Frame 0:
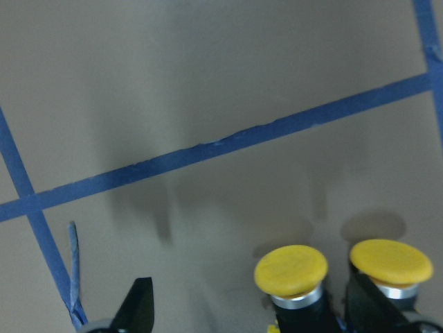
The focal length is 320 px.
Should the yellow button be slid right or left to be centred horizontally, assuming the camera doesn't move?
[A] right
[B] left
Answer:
B
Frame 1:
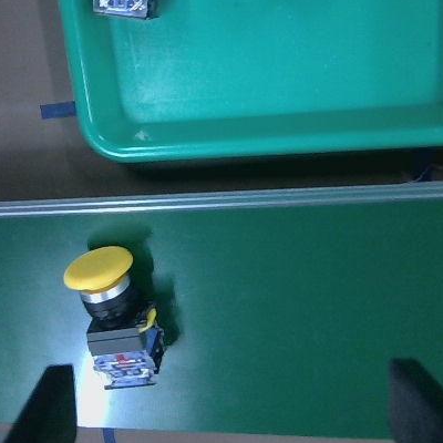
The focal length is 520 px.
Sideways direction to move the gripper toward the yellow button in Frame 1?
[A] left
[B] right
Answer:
A
